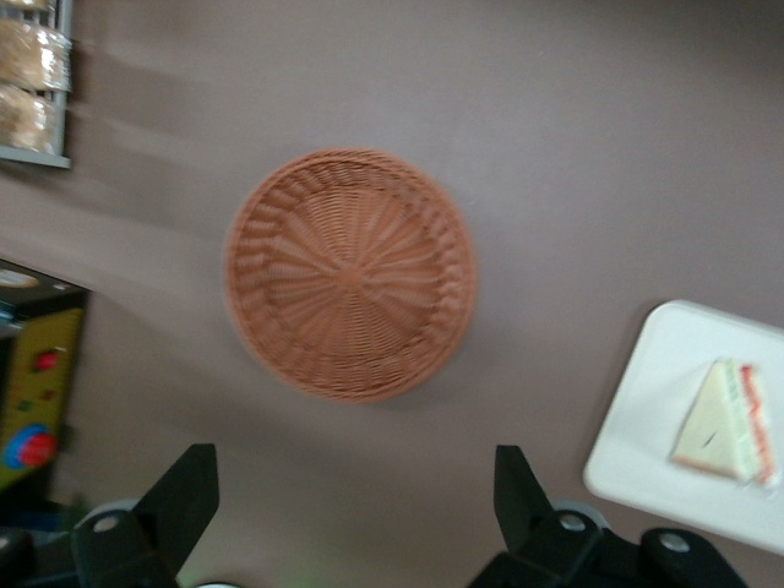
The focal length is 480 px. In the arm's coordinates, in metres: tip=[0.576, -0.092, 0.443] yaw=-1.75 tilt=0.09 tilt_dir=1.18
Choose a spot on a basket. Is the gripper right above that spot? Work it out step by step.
Basket: pixel (349, 272)
Going straight down, the gripper lands at: (415, 292)
Error right in the image ≈ -0.081 m
Error up in the image ≈ 0.024 m
Image right, in the arm's axes = (cos(yaw), sin(yaw)) = (cos(-1.75), sin(-1.75)) = (-0.178, -0.984)
Image up, in the arm's axes = (-sin(yaw), cos(yaw)) = (0.984, -0.178)
Move = error right · image right + error up · image up = -0.081 · (-0.178, -0.984) + 0.024 · (0.984, -0.178) = (0.038, 0.075) m
New position = tip + move = (0.576, -0.092) + (0.038, 0.075) = (0.614, -0.017) m
Distance to move = √(0.038² + 0.075²) = 0.084 m
Lined up (within 0.02 m)? 0.084 ≥ 0.02, so no
